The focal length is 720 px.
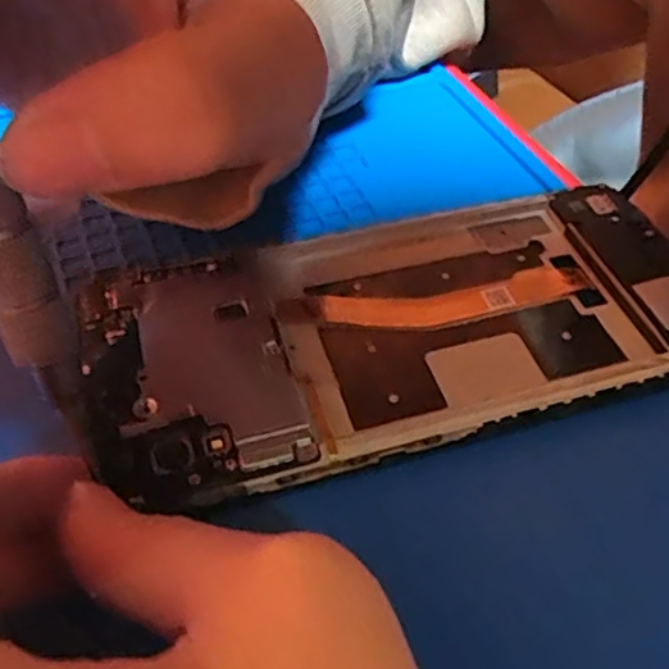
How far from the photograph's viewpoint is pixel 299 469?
0.144 meters

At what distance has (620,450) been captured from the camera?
0.158 metres

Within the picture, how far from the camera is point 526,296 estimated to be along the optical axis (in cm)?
18.0

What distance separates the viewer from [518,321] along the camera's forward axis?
0.174 meters

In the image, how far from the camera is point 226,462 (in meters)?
0.144

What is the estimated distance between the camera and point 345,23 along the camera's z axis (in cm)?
20.2

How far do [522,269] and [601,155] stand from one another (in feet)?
1.441

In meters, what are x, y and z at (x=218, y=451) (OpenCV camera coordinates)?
(-0.023, 0.024, 0.146)

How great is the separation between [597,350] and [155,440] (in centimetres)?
10.1

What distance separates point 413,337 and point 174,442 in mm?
60

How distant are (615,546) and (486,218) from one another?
0.308 feet

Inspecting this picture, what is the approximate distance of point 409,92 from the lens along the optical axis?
258 millimetres

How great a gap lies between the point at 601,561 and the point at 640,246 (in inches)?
3.36

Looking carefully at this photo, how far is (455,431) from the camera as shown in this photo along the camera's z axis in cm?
15.0

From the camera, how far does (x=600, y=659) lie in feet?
0.433

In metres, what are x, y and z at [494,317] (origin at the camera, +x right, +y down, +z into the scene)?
(0.039, -0.004, 0.174)

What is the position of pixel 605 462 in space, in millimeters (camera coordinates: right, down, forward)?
(61, 29, 157)
